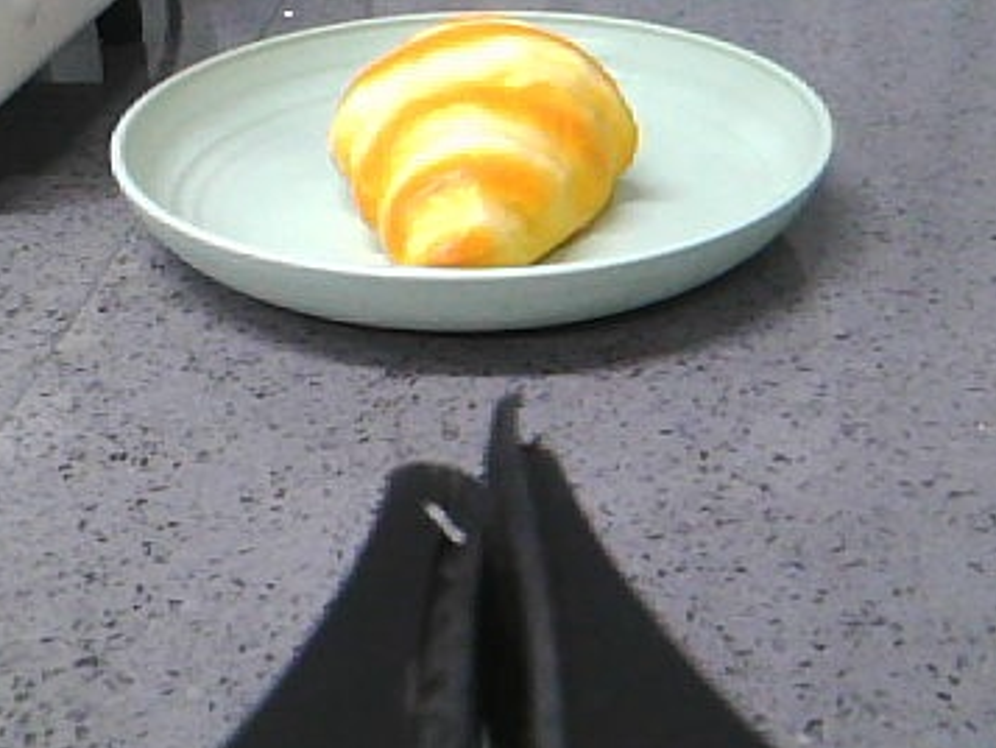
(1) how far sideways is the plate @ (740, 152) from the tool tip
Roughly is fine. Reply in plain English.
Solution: For the plate @ (740, 152): 3 inches right.
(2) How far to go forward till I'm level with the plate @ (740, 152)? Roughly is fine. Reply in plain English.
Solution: Something like 11 inches.
